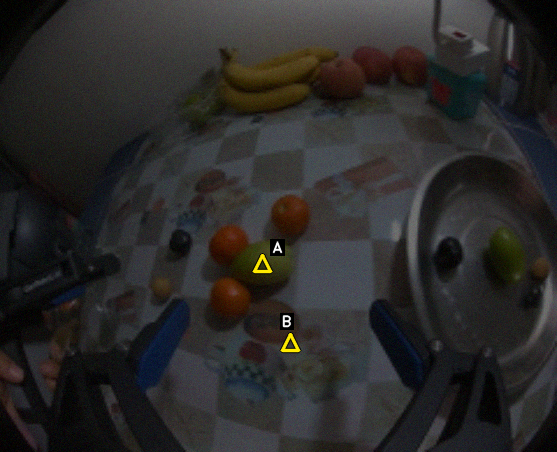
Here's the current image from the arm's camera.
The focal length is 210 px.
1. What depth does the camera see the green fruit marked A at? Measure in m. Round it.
0.17
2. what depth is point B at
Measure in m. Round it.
0.17
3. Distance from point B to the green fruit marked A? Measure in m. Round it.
0.07
